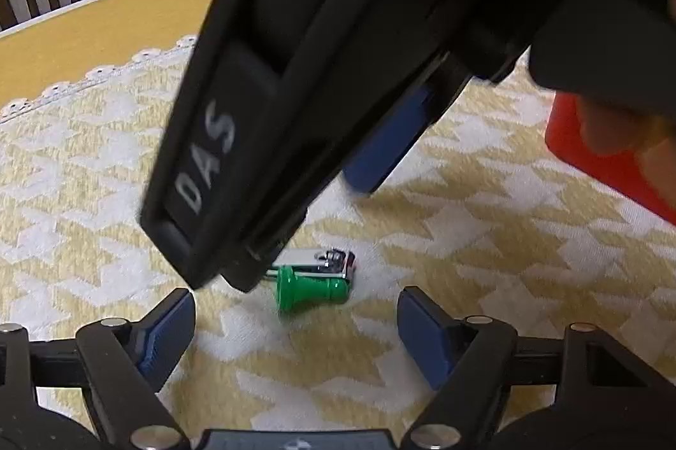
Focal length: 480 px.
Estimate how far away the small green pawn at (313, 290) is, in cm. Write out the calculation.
Actual size ≈ 2.6 cm
Edge pixels: (276, 290), (349, 290)
Size in the image = 349 - 276 = 73 px
Depth = focal length × actual size / size in the image = 480 × 2.6 / 73 = 17.1 cm
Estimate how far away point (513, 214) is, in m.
0.192
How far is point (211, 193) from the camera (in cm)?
8.3
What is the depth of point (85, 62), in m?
0.334
